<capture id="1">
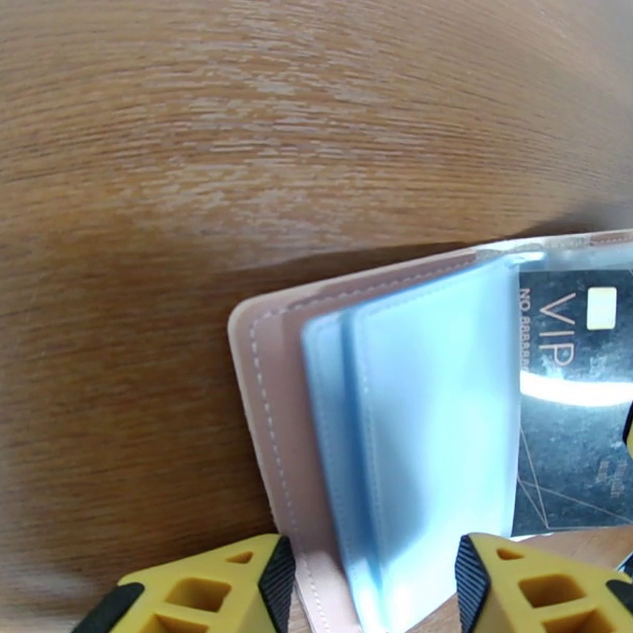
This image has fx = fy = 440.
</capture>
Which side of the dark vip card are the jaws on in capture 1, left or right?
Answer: Left
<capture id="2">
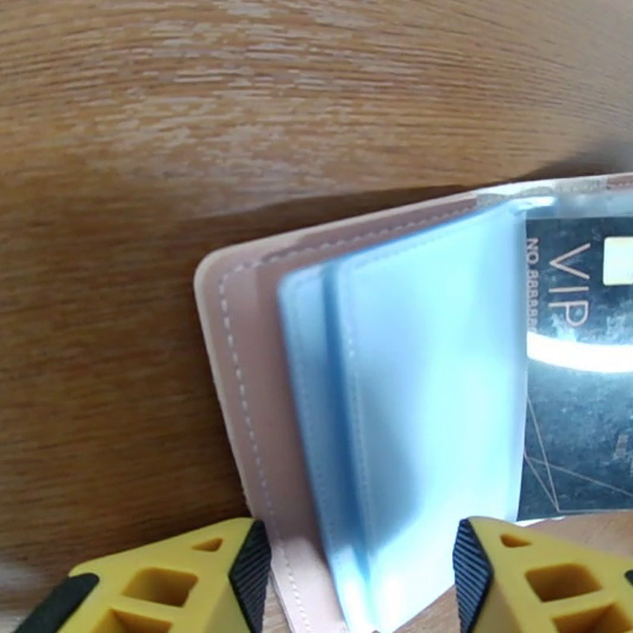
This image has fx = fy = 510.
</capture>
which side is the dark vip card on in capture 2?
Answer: Right
